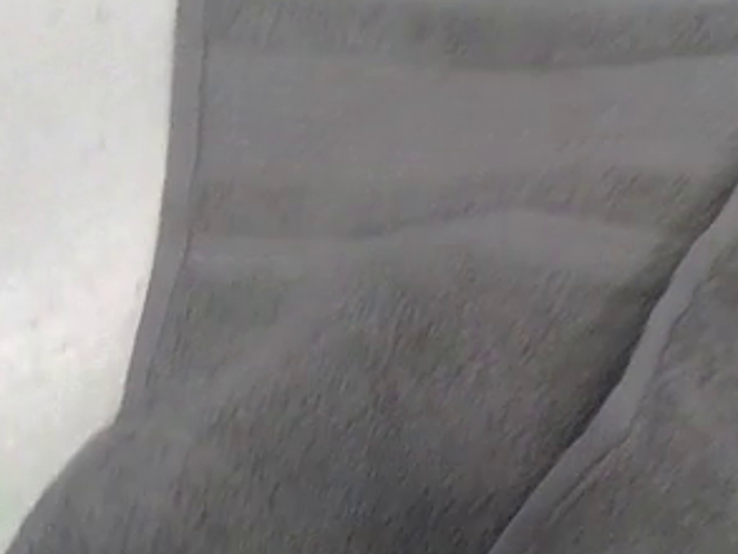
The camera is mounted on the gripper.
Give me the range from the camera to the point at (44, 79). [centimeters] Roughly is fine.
23 cm.
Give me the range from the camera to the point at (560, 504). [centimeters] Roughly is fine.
18 cm.
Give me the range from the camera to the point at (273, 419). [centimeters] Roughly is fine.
21 cm.
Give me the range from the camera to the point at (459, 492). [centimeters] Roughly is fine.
19 cm.
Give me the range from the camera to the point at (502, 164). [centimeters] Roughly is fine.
22 cm.
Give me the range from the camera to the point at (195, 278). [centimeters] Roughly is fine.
23 cm.
